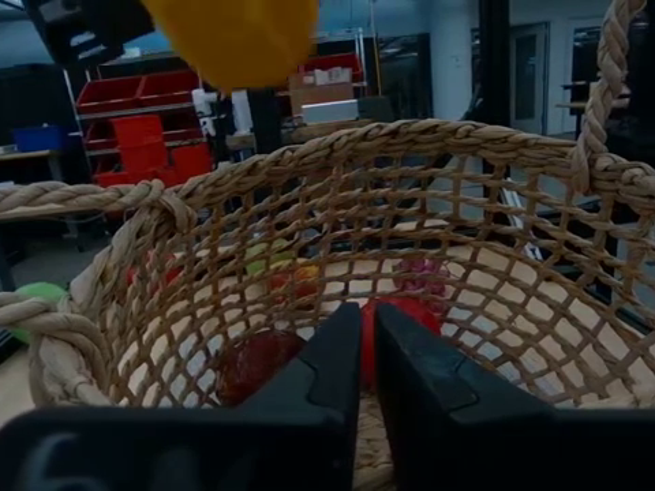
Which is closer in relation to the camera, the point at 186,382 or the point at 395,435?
the point at 395,435

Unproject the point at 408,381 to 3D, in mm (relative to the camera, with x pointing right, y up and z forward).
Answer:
(14, -24, 76)

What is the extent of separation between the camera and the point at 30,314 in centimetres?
11.7

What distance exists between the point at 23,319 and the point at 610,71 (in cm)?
23.4

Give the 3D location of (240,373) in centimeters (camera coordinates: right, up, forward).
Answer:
(-5.2, -7.7, 26.7)

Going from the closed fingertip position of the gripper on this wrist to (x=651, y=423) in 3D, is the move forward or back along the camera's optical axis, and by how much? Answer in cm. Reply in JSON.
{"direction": "back", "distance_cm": 7.3}

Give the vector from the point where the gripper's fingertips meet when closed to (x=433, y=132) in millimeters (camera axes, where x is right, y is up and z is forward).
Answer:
(51, 87, 153)

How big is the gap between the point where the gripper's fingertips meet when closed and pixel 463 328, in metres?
0.220

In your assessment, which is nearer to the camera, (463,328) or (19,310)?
(19,310)

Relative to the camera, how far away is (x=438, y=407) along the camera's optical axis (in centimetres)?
6.3

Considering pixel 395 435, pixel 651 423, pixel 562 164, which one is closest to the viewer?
pixel 651 423

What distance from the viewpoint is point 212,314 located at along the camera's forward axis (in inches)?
10.54

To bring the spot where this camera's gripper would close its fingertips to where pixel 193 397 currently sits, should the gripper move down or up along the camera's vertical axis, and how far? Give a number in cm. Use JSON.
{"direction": "down", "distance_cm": 7.1}

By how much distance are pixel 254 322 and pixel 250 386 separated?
1.80 inches

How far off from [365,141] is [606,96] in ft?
0.403

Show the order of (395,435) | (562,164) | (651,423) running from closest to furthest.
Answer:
(651,423) → (395,435) → (562,164)

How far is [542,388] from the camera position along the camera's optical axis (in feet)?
0.878

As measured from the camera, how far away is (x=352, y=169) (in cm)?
27.1

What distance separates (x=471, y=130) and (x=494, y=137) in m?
0.013

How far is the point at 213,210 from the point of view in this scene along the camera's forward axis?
23.5 centimetres

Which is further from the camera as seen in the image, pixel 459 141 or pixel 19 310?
pixel 459 141

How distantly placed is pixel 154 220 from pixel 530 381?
0.753 feet

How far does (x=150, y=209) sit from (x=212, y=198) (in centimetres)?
4.2

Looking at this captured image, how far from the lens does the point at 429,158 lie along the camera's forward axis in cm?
27.9

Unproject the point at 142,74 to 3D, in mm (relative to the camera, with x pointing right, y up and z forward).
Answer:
(-1435, 1329, 3440)

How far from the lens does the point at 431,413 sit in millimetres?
67

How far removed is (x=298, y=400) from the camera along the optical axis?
0.197 ft
